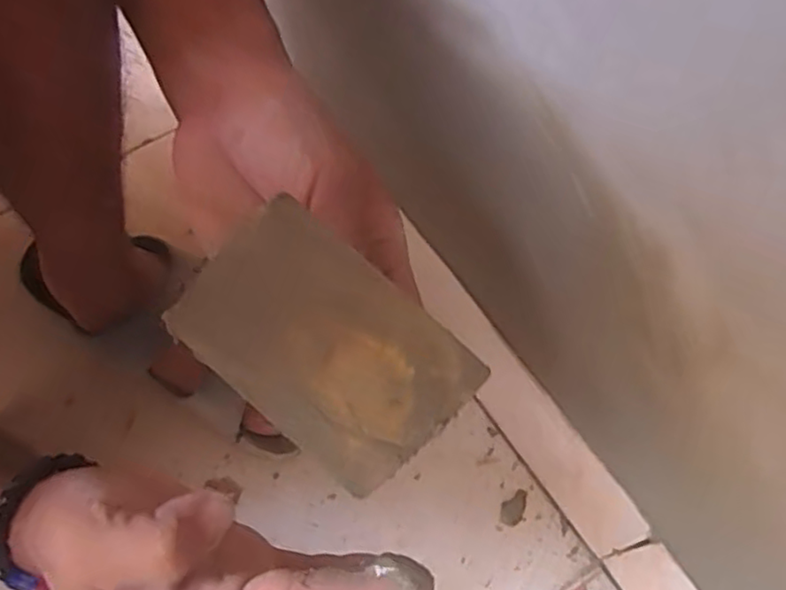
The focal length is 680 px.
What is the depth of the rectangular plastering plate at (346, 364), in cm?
23.8
